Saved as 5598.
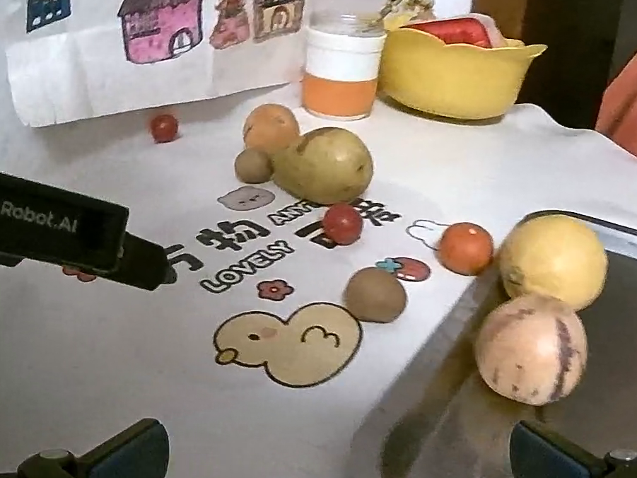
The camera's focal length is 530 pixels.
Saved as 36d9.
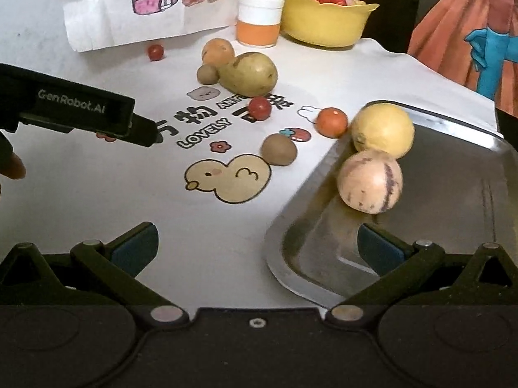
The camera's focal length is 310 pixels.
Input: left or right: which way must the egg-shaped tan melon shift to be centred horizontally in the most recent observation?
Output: Left
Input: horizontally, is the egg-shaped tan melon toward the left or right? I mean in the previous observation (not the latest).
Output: Right
